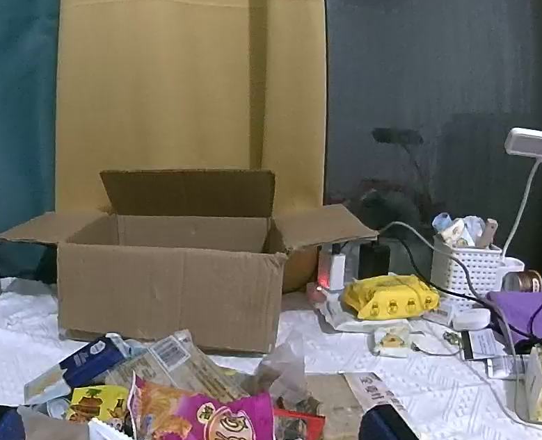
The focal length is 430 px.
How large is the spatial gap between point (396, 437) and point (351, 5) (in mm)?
930

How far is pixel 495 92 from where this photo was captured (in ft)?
3.024

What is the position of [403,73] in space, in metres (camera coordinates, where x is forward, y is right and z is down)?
(0.898, 0.304, -0.332)

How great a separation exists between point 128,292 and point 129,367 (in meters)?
0.124

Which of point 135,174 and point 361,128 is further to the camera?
point 361,128

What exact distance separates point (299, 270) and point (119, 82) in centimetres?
42.3

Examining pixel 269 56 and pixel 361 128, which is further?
pixel 361 128

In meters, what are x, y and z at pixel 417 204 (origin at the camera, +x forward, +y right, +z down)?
(1.038, 0.368, -0.047)

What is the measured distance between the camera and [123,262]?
463 millimetres

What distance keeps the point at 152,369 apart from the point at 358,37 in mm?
797

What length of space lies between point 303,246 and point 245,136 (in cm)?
29.4

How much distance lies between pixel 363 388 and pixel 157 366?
0.202 metres

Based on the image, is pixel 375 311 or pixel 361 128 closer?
pixel 375 311

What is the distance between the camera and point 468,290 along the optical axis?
63.0cm

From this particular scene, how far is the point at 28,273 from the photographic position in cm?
74.0

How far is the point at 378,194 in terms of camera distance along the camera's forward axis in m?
1.014

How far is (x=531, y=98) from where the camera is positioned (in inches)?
36.82

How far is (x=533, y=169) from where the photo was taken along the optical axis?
24.11 inches

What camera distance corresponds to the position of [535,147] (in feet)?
1.859

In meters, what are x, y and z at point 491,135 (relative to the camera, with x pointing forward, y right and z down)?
(0.980, 0.566, -0.228)

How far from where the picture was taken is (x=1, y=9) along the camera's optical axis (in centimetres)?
56.5

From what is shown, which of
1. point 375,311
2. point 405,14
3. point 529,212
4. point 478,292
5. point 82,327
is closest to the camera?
point 82,327

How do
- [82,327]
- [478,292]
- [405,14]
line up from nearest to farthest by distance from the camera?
1. [82,327]
2. [478,292]
3. [405,14]
